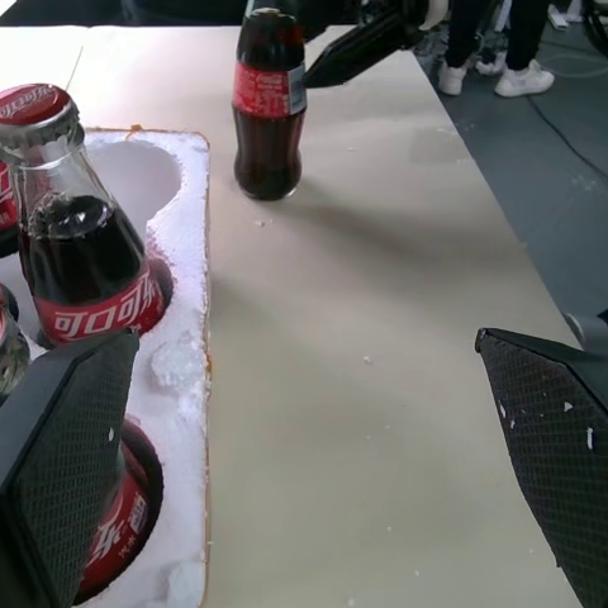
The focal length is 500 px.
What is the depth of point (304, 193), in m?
0.404
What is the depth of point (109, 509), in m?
0.136
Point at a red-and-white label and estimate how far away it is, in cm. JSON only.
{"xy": [264, 94], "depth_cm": 33.4}
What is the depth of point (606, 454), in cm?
6.5
